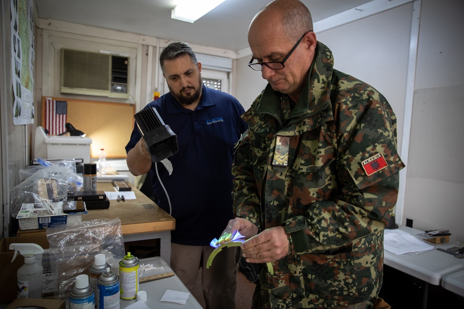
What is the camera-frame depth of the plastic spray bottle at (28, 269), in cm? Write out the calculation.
Edge pixels: (26, 243), (26, 298)
Physical size parallel to the image plane ≈ 17.5 cm
Size in the image = 298 - 243 = 55 px
Focal length ≈ 310 px
Distance from the camera = focal length · physical size / size in the image = 310 · 17.5 / 55 = 98.6 cm
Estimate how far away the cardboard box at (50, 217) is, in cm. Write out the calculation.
Edge pixels: (16, 218), (85, 210)
Physical size parallel to the image plane ≈ 30.2 cm
Size in the image = √((85 - 16)² + (218 - 210)²) = 69 px
Distance from the camera = focal length · physical size / size in the image = 310 · 30.2 / 69 = 135.7 cm
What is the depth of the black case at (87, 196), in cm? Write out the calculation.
Edge pixels: (67, 196), (106, 195)
Physical size parallel to the image plane ≈ 22.5 cm
Size in the image = √((106 - 67)² + (196 - 195)²) = 39 px
Distance from the camera = focal length · physical size / size in the image = 310 · 22.5 / 39 = 178.8 cm
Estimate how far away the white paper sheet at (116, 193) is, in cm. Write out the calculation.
Edge pixels: (106, 195), (135, 195)
Physical size parallel to the image plane ≈ 20.5 cm
Size in the image = 135 - 106 = 29 px
Distance from the camera = focal length · physical size / size in the image = 310 · 20.5 / 29 = 219.1 cm
